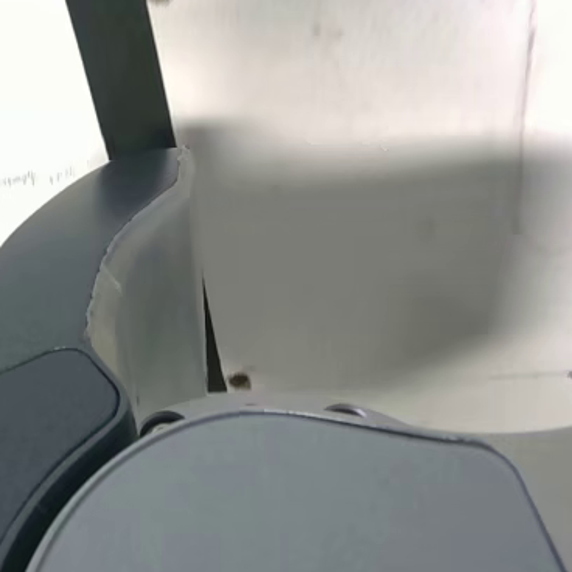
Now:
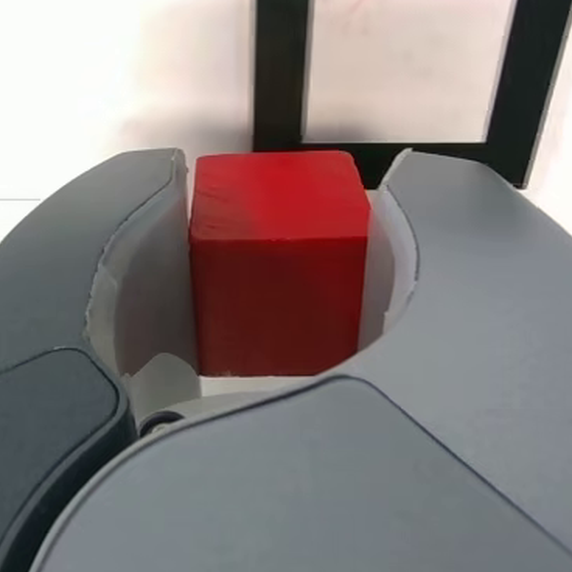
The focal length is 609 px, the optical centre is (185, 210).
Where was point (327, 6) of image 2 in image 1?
out of view
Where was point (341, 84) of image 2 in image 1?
out of view
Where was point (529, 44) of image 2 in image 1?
out of view
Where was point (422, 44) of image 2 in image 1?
out of view
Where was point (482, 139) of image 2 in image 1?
out of view
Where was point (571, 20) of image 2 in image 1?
out of view
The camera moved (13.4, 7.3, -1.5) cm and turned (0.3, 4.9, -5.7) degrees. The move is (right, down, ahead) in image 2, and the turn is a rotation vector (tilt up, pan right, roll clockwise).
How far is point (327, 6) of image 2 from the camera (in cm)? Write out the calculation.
Same point in image 1: out of view, so can't triangulate
Depth by eye ≈ 18.9 cm
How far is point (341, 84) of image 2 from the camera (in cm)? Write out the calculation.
Same point in image 1: out of view, so can't triangulate
Depth by eye ≈ 20.0 cm
